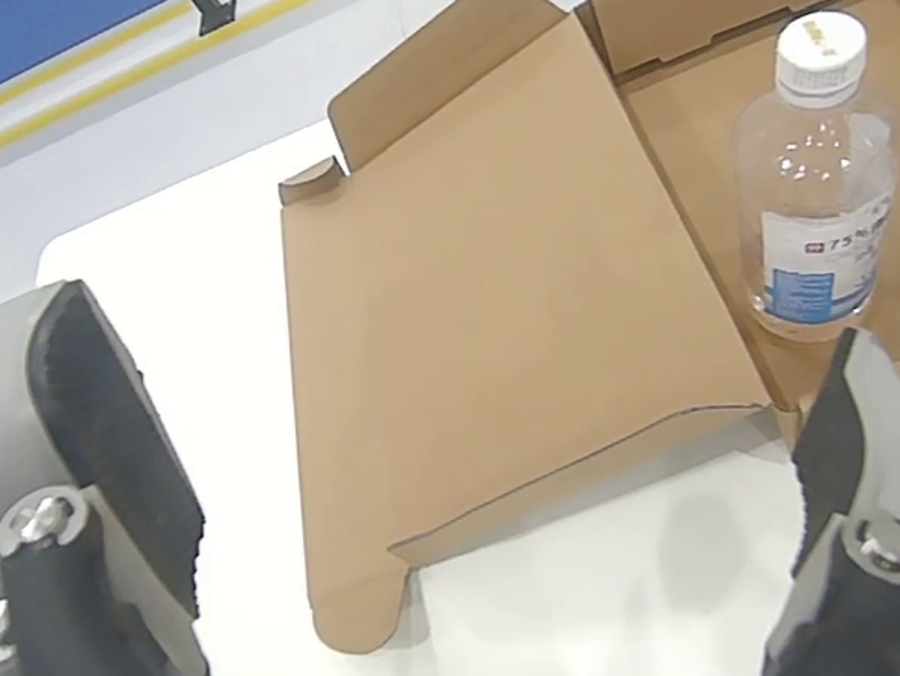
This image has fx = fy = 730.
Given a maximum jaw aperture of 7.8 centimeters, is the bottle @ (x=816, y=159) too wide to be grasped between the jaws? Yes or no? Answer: No
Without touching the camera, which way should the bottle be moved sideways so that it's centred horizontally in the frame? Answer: Left
